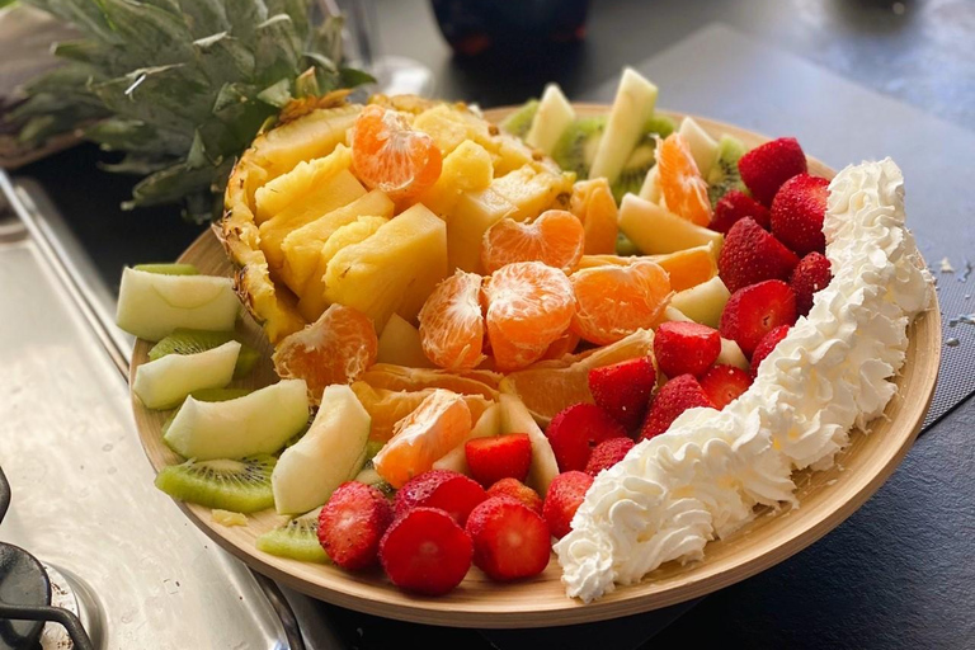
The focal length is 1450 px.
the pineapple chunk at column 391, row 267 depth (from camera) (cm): 70.2
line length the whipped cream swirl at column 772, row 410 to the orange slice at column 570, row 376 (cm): 11.9
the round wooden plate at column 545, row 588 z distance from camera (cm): 59.6
